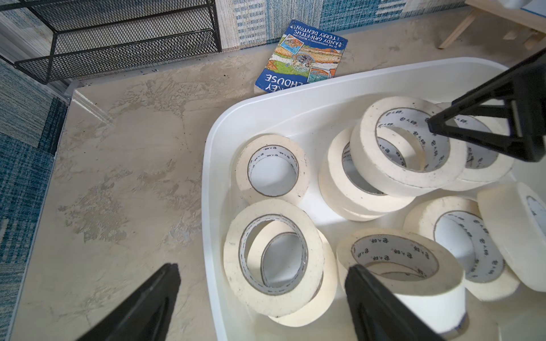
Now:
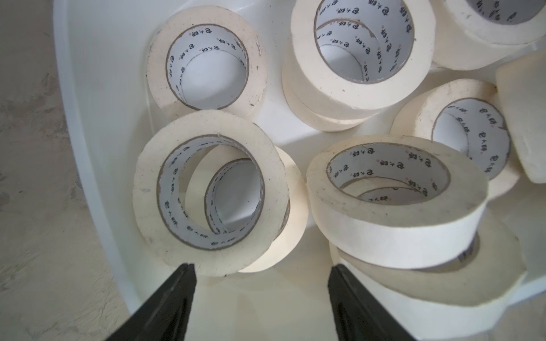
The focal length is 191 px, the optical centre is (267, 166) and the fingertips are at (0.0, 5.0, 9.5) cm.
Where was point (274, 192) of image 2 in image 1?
[314, 259]
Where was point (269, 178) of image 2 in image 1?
[311, 248]
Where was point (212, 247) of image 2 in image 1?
[269, 293]
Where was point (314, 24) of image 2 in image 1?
[341, 157]
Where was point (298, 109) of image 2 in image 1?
[330, 202]
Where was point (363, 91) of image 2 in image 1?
[375, 199]
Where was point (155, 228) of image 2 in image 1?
[235, 271]
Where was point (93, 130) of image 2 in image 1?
[211, 202]
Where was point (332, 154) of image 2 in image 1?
[355, 238]
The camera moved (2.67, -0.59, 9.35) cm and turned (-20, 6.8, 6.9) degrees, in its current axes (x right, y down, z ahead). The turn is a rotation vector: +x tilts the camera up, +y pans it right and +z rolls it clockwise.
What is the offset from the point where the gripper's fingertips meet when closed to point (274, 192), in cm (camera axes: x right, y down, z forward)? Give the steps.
In image 1: (314, 259)
Lens distortion: small
Corrected for the turn = (314, 259) rotated by (20, -6.8, -6.9) degrees = (293, 181)
Parallax in x = 293 - 274 = 19 px
Pixels from centre = 293 - 267 = 26 px
Depth = (focal length * move right - pixels from centre * move ahead) / parallax = (191 * 2.67 - 26 * 9.35) / 19 = (509.97 - 243.1) / 19 = 266.87 / 19 = 14.0 cm
Right of the camera = (x - centre x) * depth / focal length = (274 - 267) * 14.0 / 191 = 0.5 cm
Down from the camera = (y - centre y) * depth / focal length = (192 - 166) * 14.0 / 191 = 1.9 cm
From the fingertips = (right, down, depth) - fingertips = (0.5, 1.9, 14.0) - (0.0, 5.0, 9.5) = (0.5, -3.1, 4.5) cm
If I closed now, would that point be between the fingertips? no
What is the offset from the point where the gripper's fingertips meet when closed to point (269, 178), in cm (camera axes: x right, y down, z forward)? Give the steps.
In image 1: (311, 248)
Lens distortion: small
Corrected for the turn = (311, 248) rotated by (20, -6.8, -6.9) degrees = (290, 172)
Parallax in x = 290 - 269 = 21 px
Pixels from centre = 290 - 267 = 23 px
Depth = (focal length * move right - pixels from centre * move ahead) / parallax = (191 * 2.67 - 23 * 9.35) / 21 = (509.97 - 215.05) / 21 = 294.92 / 21 = 14.0 cm
Right of the camera = (x - centre x) * depth / focal length = (269 - 267) * 14.0 / 191 = 0.1 cm
Down from the camera = (y - centre y) * depth / focal length = (178 - 166) * 14.0 / 191 = 0.9 cm
From the fingertips = (right, down, depth) - fingertips = (0.1, 0.9, 14.0) - (0.0, 5.0, 9.5) = (0.1, -4.1, 4.5) cm
If I closed now, would that point be between the fingertips? no
